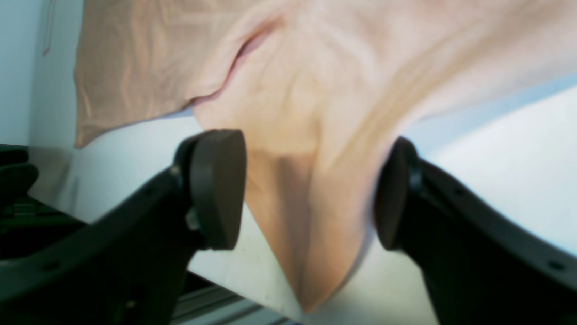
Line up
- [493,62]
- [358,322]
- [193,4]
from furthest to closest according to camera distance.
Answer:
1. [193,4]
2. [358,322]
3. [493,62]

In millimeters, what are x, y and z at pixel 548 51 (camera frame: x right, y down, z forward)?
(77, -33, 79)

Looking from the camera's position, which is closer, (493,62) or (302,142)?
(493,62)

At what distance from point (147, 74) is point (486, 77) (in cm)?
27.0

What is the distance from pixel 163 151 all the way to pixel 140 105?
66 mm

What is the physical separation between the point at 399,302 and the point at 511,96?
0.283 feet

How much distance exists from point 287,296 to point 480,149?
11.7 centimetres

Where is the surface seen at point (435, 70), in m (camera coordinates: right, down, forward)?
(0.054, -0.034, 0.100)

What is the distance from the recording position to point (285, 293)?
0.503ft

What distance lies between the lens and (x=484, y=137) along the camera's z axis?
91 millimetres

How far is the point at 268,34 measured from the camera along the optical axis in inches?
6.31

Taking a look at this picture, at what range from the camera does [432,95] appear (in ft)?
0.328

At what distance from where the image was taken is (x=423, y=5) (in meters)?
0.104

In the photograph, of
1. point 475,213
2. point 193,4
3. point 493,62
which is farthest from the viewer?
point 193,4

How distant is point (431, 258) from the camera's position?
0.248 ft

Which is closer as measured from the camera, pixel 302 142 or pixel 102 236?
pixel 102 236

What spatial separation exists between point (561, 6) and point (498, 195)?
0.059 meters

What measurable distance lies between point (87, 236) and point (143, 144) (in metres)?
0.233

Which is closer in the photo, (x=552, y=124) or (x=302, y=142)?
(x=552, y=124)

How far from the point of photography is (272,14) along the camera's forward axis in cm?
15.6

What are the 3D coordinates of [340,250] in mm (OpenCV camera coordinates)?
(23, 39, 124)

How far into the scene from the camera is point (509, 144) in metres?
0.087

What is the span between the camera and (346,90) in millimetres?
125
